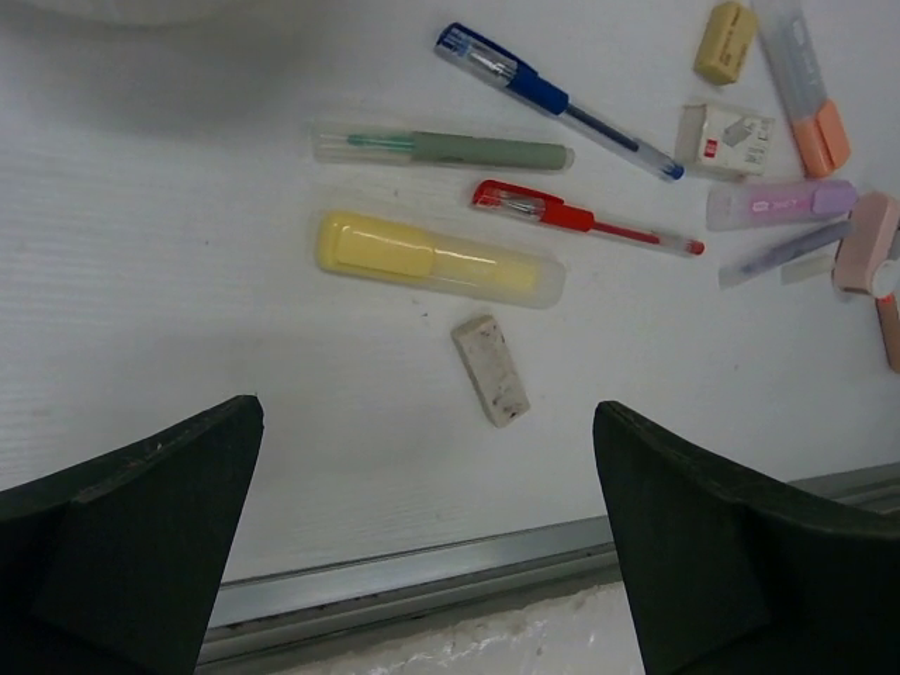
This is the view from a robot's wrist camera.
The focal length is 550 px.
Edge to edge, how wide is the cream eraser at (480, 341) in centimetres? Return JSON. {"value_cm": 2.2}
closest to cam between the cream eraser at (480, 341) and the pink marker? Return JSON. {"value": "cream eraser"}
